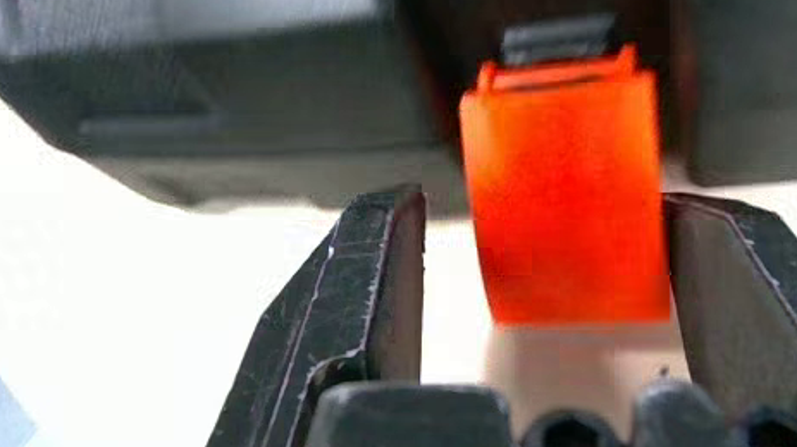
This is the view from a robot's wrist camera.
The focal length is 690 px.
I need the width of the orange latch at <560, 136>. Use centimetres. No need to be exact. approx. 3 cm
